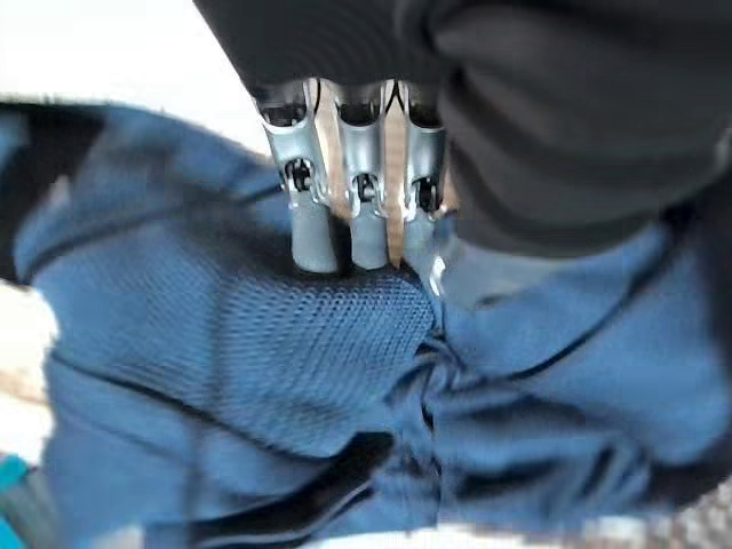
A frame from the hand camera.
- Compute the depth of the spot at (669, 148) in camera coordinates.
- 54 millimeters
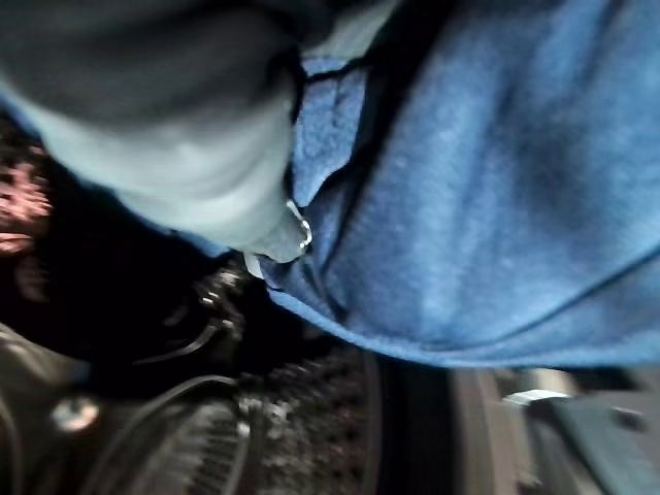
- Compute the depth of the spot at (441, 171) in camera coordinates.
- 70 millimeters
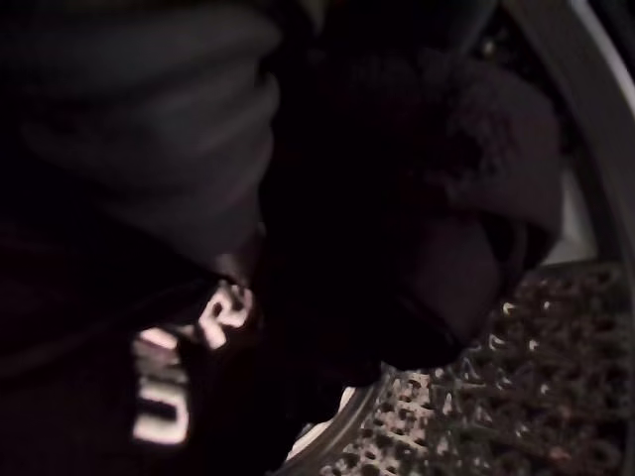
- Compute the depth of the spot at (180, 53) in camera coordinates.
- 61 millimeters
